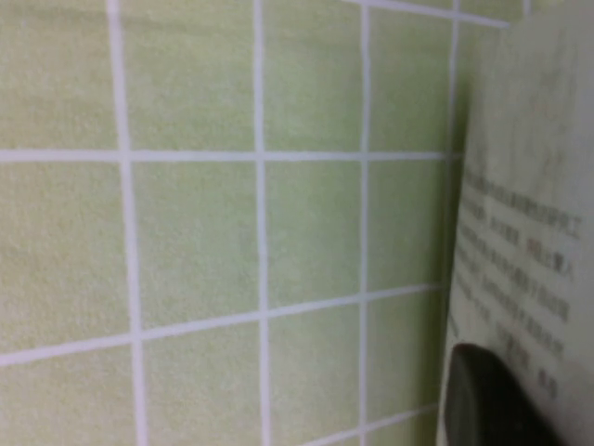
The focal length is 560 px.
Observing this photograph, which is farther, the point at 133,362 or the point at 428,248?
the point at 428,248

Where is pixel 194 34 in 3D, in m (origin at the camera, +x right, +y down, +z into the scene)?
(-0.026, -0.053, 0.153)

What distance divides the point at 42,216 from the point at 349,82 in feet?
0.33

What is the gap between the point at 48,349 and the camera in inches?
5.83

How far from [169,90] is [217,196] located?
0.03m

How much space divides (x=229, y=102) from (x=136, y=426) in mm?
97

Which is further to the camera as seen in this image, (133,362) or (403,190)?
(403,190)

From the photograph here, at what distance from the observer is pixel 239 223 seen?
6.68 inches

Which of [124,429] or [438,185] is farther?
[438,185]

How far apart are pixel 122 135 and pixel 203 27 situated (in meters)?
0.04

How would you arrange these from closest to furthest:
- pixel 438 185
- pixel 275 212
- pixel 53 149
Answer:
pixel 53 149
pixel 275 212
pixel 438 185

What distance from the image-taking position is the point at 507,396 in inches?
3.55

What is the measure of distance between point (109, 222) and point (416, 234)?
0.11 meters

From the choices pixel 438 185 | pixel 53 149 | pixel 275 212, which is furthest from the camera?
pixel 438 185

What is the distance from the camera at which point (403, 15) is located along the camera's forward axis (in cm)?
18.9

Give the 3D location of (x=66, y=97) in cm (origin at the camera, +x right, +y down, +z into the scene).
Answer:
(-5.5, -3.3, 14.0)

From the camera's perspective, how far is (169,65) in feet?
0.49

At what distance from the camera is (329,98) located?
0.18 metres

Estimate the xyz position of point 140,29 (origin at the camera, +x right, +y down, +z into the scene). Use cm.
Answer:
(-3.8, -5.2, 14.6)

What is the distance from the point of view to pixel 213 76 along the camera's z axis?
15.8 centimetres

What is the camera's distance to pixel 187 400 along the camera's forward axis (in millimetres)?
169

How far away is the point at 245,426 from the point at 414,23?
0.14m

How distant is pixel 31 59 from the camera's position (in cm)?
13.6
